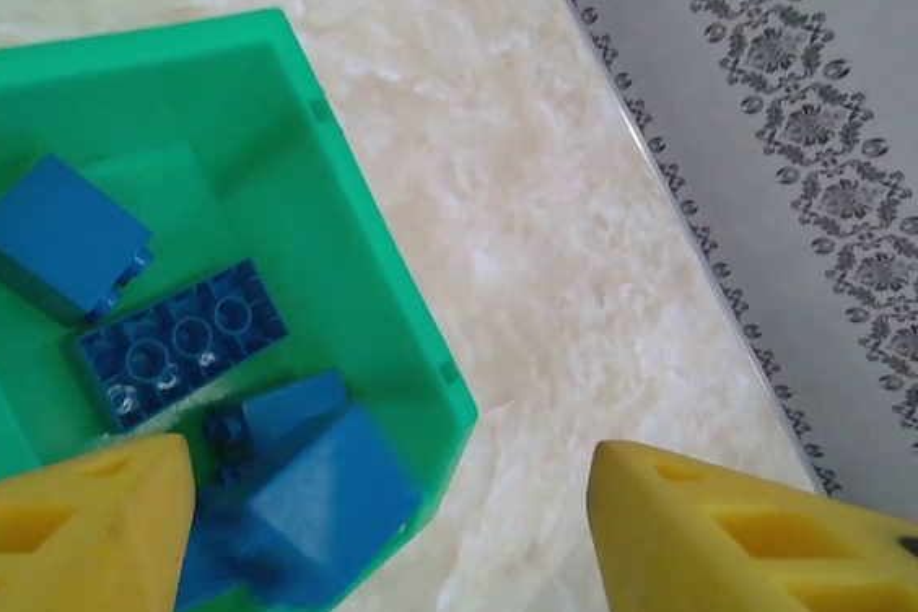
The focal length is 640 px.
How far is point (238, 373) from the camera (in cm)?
22.9
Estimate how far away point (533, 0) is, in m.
0.42
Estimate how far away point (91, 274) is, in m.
0.19
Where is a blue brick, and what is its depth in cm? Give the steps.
Position in the image: (153, 357)
Edges: (97, 386), (268, 300)
Span in pixels = sqrt((268 - 97)**2 + (386 - 300)**2) = 191 px
Real span ~ 6.2 cm
Depth = focal length * real span / span in pixels = 640 * 6.2 / 191 = 20.8 cm
